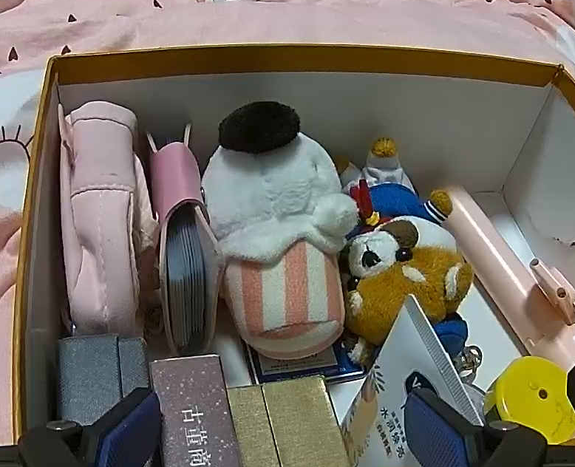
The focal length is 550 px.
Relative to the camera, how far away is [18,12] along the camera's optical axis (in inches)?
21.61

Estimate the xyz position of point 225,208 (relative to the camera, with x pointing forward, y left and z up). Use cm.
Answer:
(25.4, 2.9, 1.2)

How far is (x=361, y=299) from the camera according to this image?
0.265 m

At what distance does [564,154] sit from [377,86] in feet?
0.415

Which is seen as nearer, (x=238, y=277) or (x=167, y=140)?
(x=238, y=277)

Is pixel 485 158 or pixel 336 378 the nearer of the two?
pixel 336 378

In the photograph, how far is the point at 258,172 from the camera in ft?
0.835

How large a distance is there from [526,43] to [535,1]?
0.238 meters

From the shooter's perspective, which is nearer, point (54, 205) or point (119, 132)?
point (54, 205)

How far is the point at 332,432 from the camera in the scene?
0.186 metres

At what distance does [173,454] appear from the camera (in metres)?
0.150

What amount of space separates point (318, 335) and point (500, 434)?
158 mm

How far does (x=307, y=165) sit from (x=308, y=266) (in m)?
0.049

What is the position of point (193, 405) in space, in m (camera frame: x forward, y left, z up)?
(0.161, 0.029, -0.052)

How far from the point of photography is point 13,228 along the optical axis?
33.5 cm

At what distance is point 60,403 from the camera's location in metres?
0.170

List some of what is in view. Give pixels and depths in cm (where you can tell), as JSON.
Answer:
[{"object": "box", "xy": [29, 250], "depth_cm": 17.3}, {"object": "brown plush", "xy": [409, 280]}, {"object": "pink pouch", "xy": [98, 236], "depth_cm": 21.2}, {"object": "pink stick", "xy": [513, 258], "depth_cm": 31.3}, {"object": "white plush", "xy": [275, 213], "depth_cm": 25.3}]

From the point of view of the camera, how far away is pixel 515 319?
0.297m
